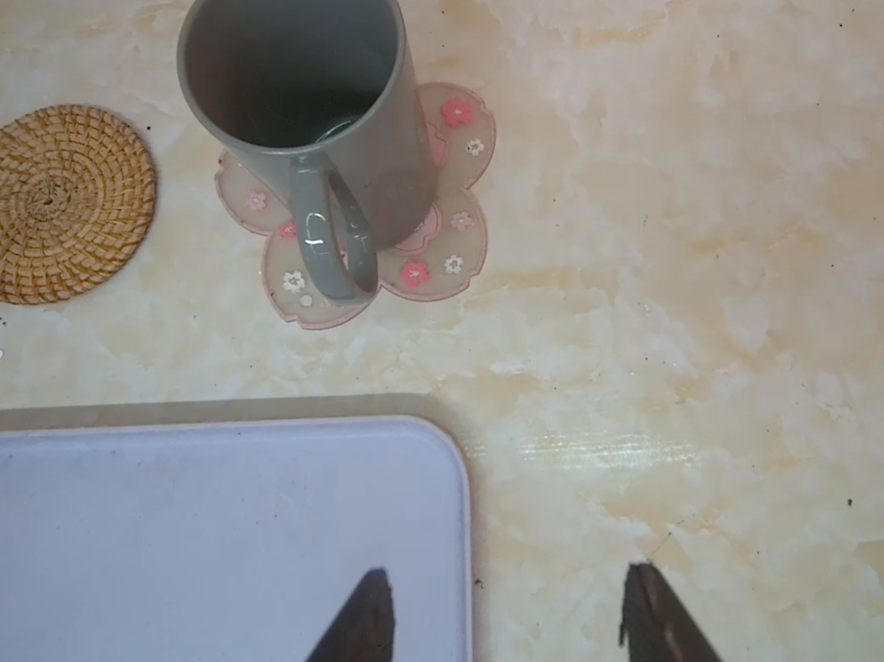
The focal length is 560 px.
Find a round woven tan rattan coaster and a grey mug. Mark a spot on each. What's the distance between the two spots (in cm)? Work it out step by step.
Round woven tan rattan coaster: at (49, 218), depth ≈ 30.2 cm
Grey mug: at (295, 67), depth ≈ 25.3 cm
Gap across the image ≈ 16.1 cm
Depth gap = 30.2 − 25.3 = 4.9 cm
Straight-line distance = √(gap across the image² + depth gap²) = √(16.1² + 4.9²) = 16.8 cm
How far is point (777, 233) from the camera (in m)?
0.31
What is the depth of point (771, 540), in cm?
27.0
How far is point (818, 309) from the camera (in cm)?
29.8
